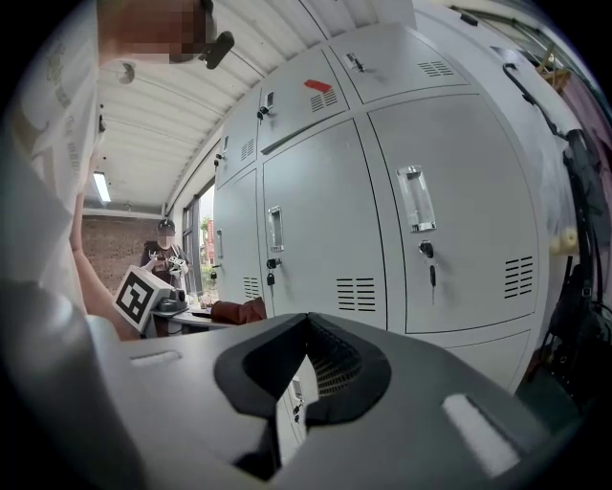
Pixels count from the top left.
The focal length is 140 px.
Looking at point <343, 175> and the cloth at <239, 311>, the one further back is point <343, 175>.
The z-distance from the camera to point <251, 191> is 38.4 centimeters.
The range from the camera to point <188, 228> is 265.1 centimeters.
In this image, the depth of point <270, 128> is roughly 34.2 centimeters.
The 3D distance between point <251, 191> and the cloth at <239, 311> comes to 32.7 centimeters.
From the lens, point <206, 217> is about 227.5 centimeters away.
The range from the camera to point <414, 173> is 18.4 centimeters.
